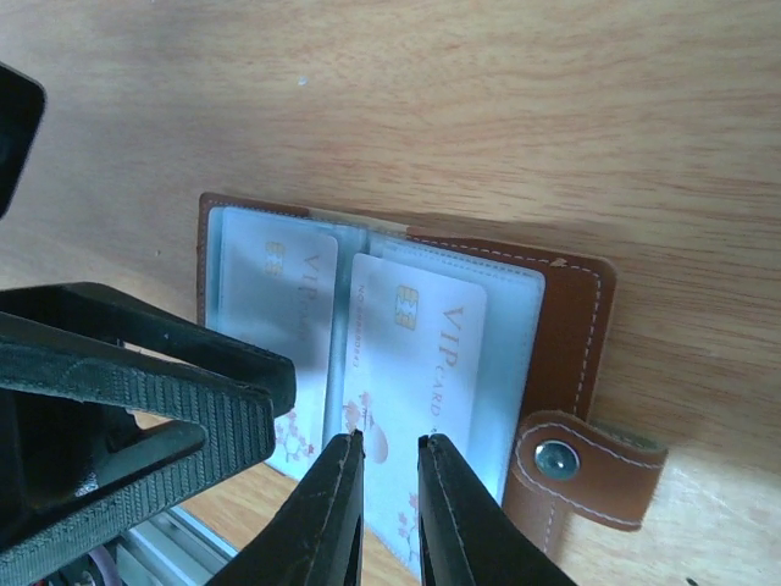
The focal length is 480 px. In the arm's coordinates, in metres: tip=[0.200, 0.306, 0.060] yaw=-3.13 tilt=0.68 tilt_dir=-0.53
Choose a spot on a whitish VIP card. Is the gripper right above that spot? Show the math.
Whitish VIP card: at (416, 320)
Spot straight below the gripper: (473, 404)
Error right in the image ≈ -0.018 m
Error up in the image ≈ 0.021 m
Image right, in the arm's axes = (cos(yaw), sin(yaw)) = (cos(-3.13), sin(-3.13)) = (-1.000, -0.012)
Image up, in the arm's axes = (-sin(yaw), cos(yaw)) = (0.012, -1.000)
Move = error right × image right + error up × image up = -0.018 × (-1.000, -0.012) + 0.021 × (0.012, -1.000) = (0.018, -0.021) m
Target = tip + move = (0.200, 0.306) + (0.018, -0.021) = (0.218, 0.285) m
Distance to move = √(0.018² + (-0.021)²) = 0.028 m
Lined up (within 0.02 m)? 0.028 ≥ 0.02, so no
